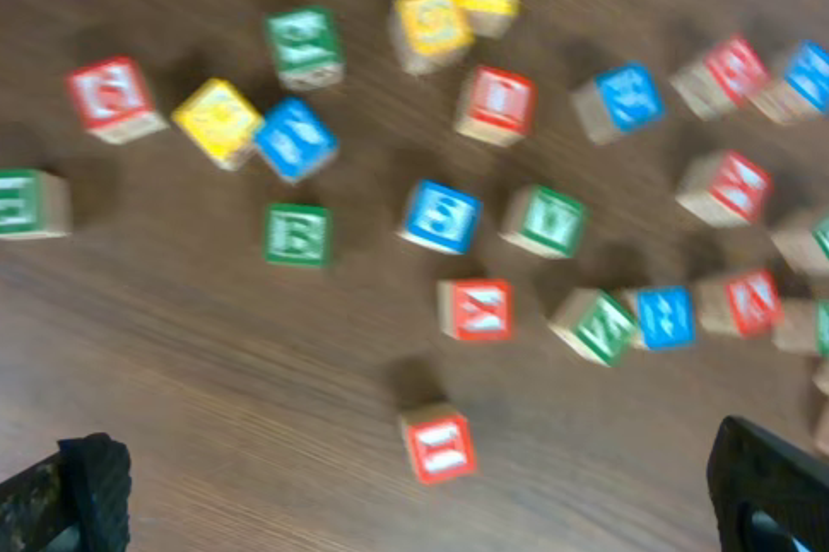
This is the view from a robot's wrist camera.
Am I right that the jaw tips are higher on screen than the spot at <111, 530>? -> yes
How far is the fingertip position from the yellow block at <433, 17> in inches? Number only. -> 10.1
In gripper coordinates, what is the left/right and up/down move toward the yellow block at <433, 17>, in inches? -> right 0.6, up 2.4
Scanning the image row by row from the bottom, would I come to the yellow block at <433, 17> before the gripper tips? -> no
